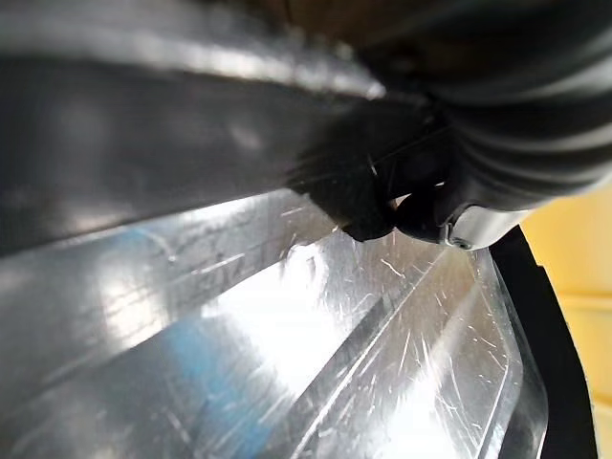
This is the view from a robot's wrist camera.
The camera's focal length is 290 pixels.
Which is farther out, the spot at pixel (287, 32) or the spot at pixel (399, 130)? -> Checking the spot at pixel (287, 32) against the spot at pixel (399, 130), the farther from the camera turns out to be the spot at pixel (399, 130).
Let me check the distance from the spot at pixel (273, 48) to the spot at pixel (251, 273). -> From the spot at pixel (273, 48) to the spot at pixel (251, 273) it is 0.048 m.
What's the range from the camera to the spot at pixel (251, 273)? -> The spot at pixel (251, 273) sits 0.072 m from the camera.
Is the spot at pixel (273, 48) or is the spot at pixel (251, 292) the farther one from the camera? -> When the spot at pixel (273, 48) and the spot at pixel (251, 292) are compared by camera distance, the farther is the spot at pixel (251, 292).
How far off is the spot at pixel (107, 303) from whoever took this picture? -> The range from the camera to the spot at pixel (107, 303) is 0.049 m.
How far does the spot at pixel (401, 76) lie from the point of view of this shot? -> The range from the camera to the spot at pixel (401, 76) is 0.052 m.
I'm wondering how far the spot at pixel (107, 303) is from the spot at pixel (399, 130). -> In the real scene, the spot at pixel (399, 130) and the spot at pixel (107, 303) are separated by 0.072 m, point to point.
